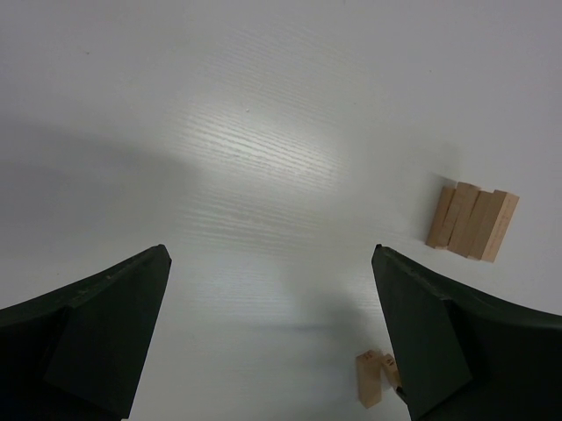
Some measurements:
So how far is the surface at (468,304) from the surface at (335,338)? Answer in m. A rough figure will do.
0.34 m.
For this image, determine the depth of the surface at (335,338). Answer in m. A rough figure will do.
0.39 m.
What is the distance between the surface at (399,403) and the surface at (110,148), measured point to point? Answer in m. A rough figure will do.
0.49 m.
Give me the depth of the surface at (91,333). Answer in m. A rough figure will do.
0.09 m.
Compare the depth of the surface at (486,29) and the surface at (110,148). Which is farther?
The surface at (486,29).
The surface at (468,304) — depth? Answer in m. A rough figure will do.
0.08 m.
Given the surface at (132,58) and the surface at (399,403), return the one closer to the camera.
The surface at (132,58).
